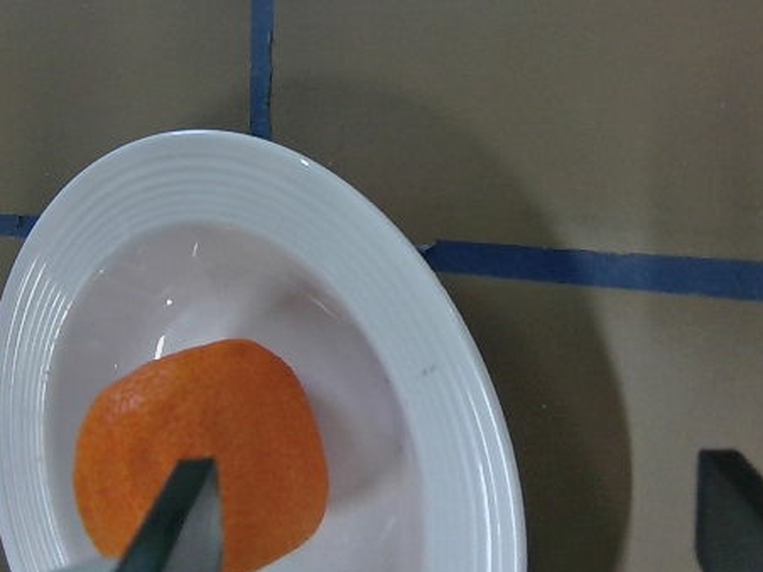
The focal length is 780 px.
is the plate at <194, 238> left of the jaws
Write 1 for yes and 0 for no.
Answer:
1
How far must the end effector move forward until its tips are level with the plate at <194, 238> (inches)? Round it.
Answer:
4
